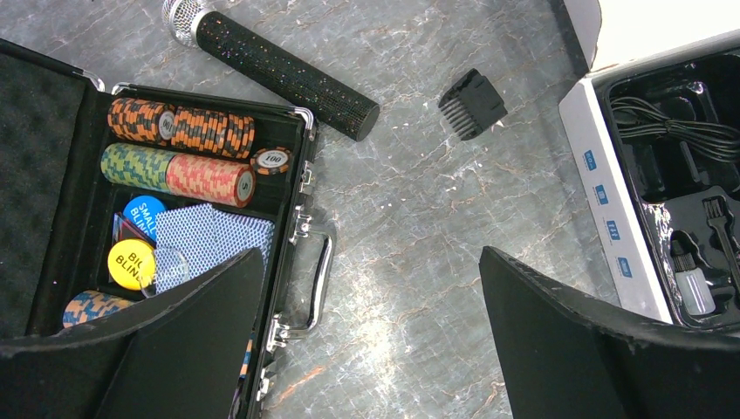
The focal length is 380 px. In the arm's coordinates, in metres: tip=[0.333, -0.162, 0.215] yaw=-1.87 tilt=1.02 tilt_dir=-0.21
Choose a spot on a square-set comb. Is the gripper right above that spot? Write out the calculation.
Square-set comb: at (471, 104)
Spot straight below the gripper: (405, 260)
Gap right in the picture ≈ 0.063 m
Gap up in the picture ≈ 0.140 m
Picture right, in the arm's axes = (cos(yaw), sin(yaw)) = (cos(-1.87), sin(-1.87)) = (-0.295, -0.956)
Picture up, in the arm's axes = (-sin(yaw), cos(yaw)) = (0.956, -0.295)
Move = gap right × picture right + gap up × picture up = 0.063 × (-0.295, -0.956) + 0.140 × (0.956, -0.295) = (0.115, -0.102) m
Goal = tip + move = (0.333, -0.162) + (0.115, -0.102) = (0.448, -0.264) m
Distance to move = √(0.115² + (-0.102)²) = 0.154 m
Lined up (within 0.02 m)? 0.154 ≥ 0.02, so no
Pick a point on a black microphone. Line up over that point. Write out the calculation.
Black microphone: at (202, 28)
Spot straight below the gripper: (405, 260)
Gap right in the picture ≈ -0.182 m
Gap up in the picture ≈ 0.212 m
Picture right, in the arm's axes = (cos(yaw), sin(yaw)) = (cos(-1.87), sin(-1.87)) = (-0.295, -0.956)
Picture up, in the arm's axes = (-sin(yaw), cos(yaw)) = (0.956, -0.295)
Move = gap right × picture right + gap up × picture up = -0.182 × (-0.295, -0.956) + 0.212 × (0.956, -0.295) = (0.256, 0.111) m
Goal = tip + move = (0.333, -0.162) + (0.256, 0.111) = (0.589, -0.051) m
Distance to move = √(0.256² + 0.111²) = 0.279 m
Lined up to begin with (within 0.02 m)? 0.279 ≥ 0.02, so no
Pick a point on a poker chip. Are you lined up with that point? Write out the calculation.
Poker chip: at (270, 161)
Spot straight below the gripper: (405, 260)
Gap right in the picture ≈ -0.119 m
Gap up in the picture ≈ 0.090 m
Picture right, in the arm's axes = (cos(yaw), sin(yaw)) = (cos(-1.87), sin(-1.87)) = (-0.295, -0.956)
Picture up, in the arm's axes = (-sin(yaw), cos(yaw)) = (0.956, -0.295)
Move = gap right × picture right + gap up × picture up = -0.119 × (-0.295, -0.956) + 0.090 × (0.956, -0.295) = (0.121, 0.087) m
Goal = tip + move = (0.333, -0.162) + (0.121, 0.087) = (0.454, -0.075) m
Distance to move = √(0.121² + 0.087²) = 0.149 m
Lined up (within 0.02 m)? 0.149 ≥ 0.02, so no
